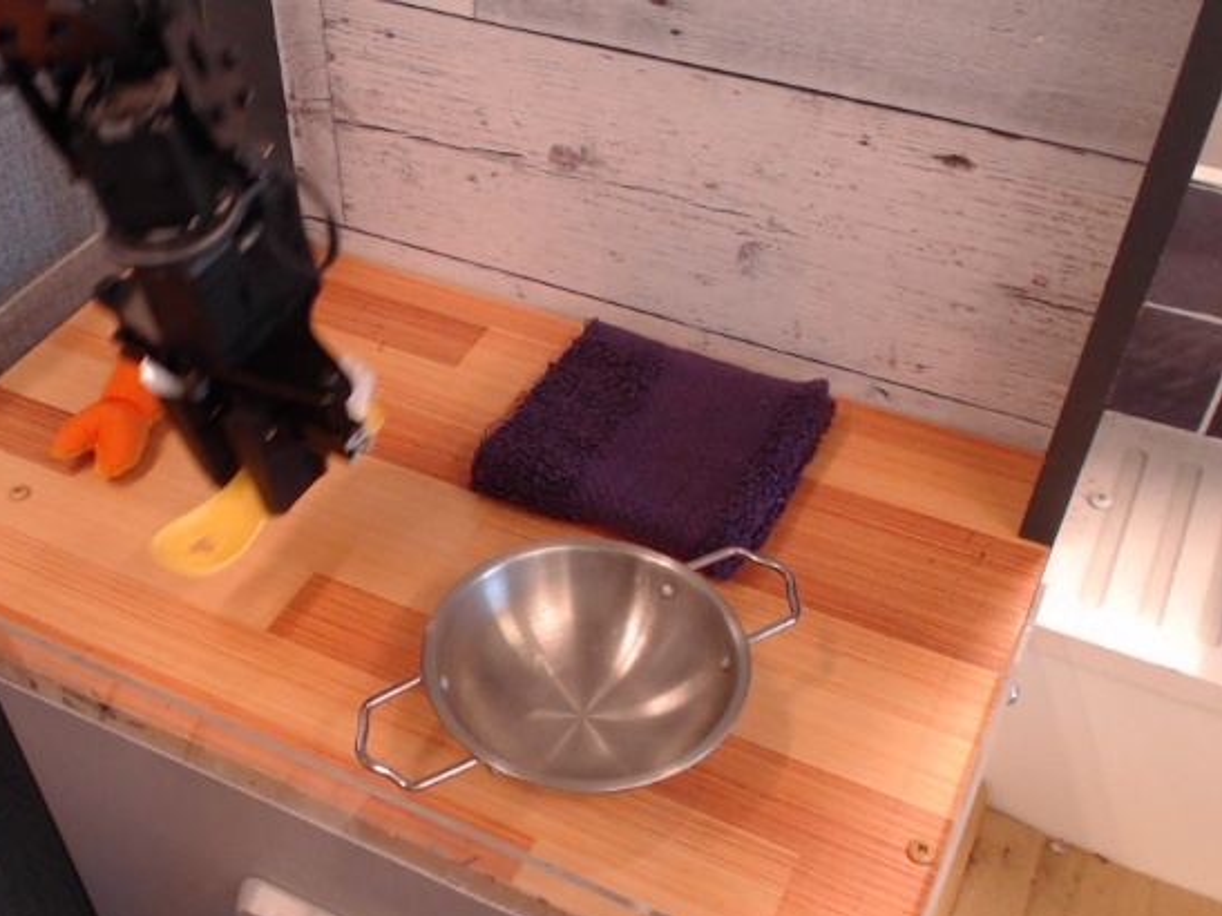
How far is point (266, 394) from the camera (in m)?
0.410
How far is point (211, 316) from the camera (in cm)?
38.8
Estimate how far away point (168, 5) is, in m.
0.324
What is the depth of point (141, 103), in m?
0.351
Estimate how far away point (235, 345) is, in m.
0.401
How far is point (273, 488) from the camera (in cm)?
43.6
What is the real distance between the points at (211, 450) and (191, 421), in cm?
1.6
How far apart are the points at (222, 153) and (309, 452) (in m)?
0.115
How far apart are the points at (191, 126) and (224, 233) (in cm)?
2.9
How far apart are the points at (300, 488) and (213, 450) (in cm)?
3.2
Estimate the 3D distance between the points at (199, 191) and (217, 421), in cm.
10.1
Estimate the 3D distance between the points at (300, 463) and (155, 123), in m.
0.131
